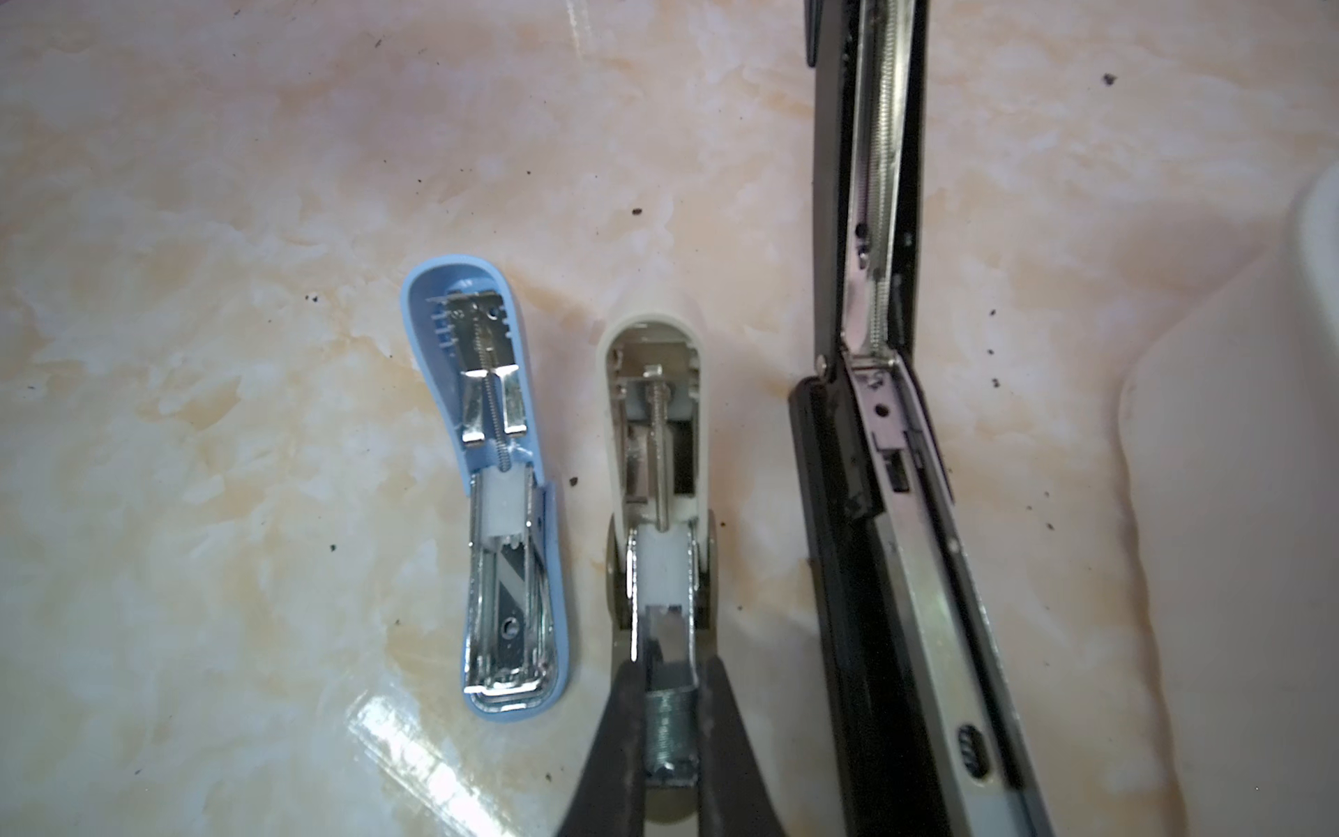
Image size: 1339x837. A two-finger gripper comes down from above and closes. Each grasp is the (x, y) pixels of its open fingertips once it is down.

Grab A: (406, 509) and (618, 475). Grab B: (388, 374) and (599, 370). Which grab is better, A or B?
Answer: B

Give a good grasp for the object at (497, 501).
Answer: [[406, 402], [578, 372]]

